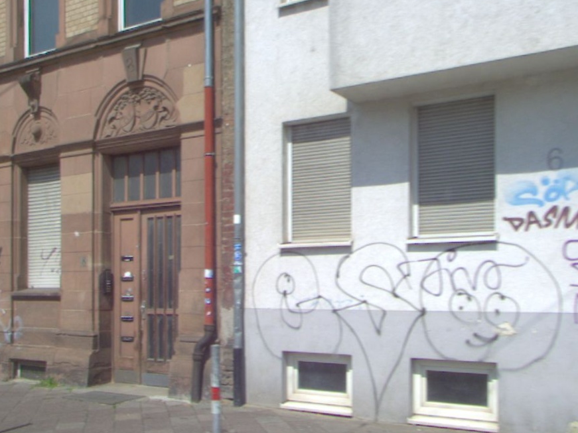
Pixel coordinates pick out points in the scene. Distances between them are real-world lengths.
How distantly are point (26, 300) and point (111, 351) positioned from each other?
5.97ft

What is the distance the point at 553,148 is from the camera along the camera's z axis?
6.33m

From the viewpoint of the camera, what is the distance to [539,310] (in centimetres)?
627

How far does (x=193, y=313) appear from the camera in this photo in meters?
8.48

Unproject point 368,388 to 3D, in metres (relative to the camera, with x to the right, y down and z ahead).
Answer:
(0.88, 1.83, 7.06)

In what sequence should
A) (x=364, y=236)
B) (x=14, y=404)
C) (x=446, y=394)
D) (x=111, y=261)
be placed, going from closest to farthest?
(x=446, y=394) → (x=364, y=236) → (x=14, y=404) → (x=111, y=261)

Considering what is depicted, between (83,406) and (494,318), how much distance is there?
16.3ft

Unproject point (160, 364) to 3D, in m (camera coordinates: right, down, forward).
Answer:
(-1.82, 2.02, 9.11)

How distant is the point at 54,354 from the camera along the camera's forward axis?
9.65m

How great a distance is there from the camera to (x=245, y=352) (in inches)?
315

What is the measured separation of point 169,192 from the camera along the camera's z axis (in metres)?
9.25

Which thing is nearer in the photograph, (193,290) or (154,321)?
(193,290)

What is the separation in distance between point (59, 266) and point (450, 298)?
6.42 meters

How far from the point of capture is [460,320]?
6.63m

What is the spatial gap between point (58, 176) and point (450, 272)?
21.6ft

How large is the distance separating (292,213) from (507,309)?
2.77m

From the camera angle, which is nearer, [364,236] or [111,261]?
[364,236]

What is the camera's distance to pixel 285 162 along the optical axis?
7.96 metres

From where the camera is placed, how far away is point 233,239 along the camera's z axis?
327 inches

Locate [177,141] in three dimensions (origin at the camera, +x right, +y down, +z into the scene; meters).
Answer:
(-1.52, -0.97, 8.99)

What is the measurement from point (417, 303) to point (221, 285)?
8.61ft

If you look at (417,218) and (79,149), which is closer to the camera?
(417,218)

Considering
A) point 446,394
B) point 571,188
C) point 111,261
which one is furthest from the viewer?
point 111,261
